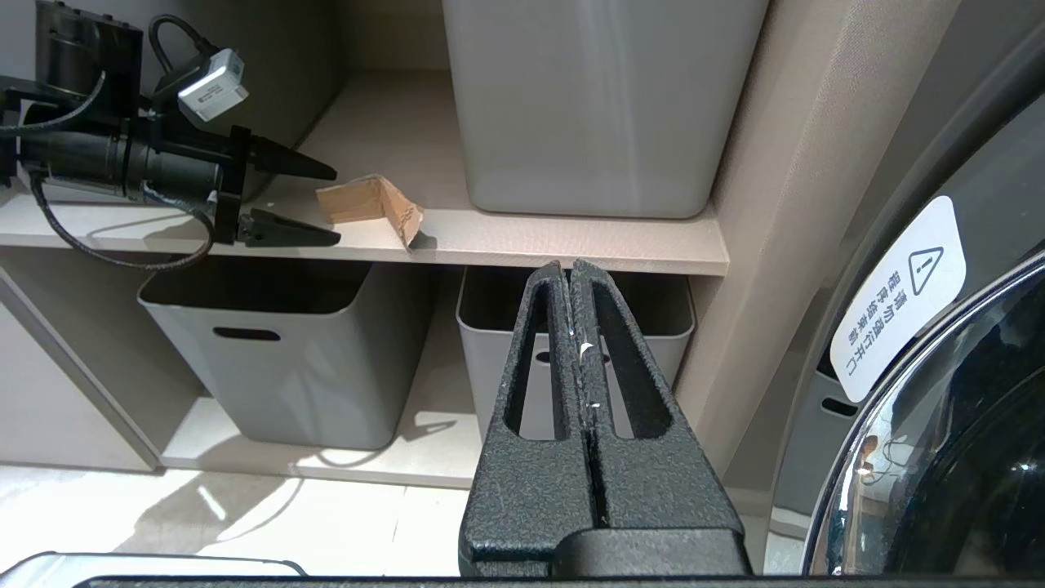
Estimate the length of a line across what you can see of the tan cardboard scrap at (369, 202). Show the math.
Physical size ≈ 4.7 cm
Edge pixels: (364, 220), (378, 175)
Size in the image = √((378 − 364)² + (220 − 175)²) = 47 px
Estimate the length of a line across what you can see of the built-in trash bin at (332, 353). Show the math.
Physical size ≈ 32.1 cm
Edge pixels: (175, 346), (418, 358)
Size in the image = √((418 − 175)² + (358 − 346)²) = 243 px
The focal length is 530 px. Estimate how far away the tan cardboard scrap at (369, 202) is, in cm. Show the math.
Depth = focal length × physical size ÷ size in the image = 530 × 4.7 ÷ 47 = 53.0 cm
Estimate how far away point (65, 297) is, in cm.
60.8
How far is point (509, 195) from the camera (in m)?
0.500
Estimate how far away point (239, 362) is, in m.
0.643
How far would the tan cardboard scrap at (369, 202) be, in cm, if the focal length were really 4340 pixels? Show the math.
Depth = focal length × physical size ÷ size in the image = 4340 × 4.7 ÷ 47 = 434.0 cm
